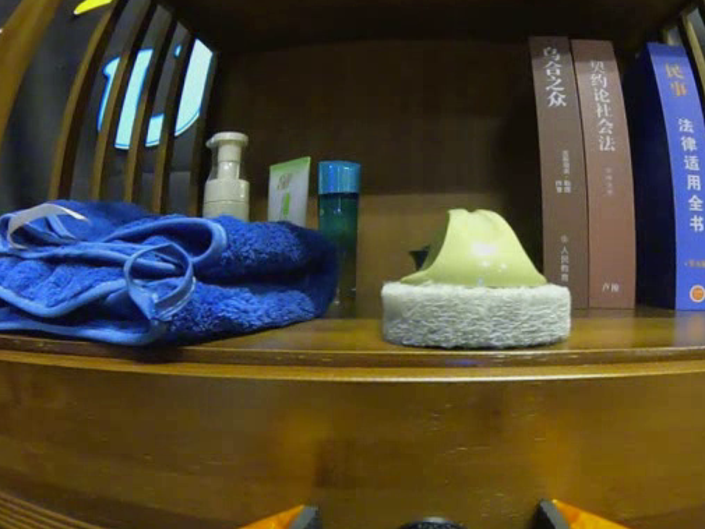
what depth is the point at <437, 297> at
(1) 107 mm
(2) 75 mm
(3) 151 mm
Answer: 3
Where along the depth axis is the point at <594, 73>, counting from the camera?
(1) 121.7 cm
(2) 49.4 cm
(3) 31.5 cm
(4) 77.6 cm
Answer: 3
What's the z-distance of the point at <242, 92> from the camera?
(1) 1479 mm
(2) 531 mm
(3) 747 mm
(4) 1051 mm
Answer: 2
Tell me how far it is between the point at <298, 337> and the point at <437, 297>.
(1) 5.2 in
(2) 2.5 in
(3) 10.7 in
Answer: 2
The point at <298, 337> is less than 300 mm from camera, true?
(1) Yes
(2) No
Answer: 1
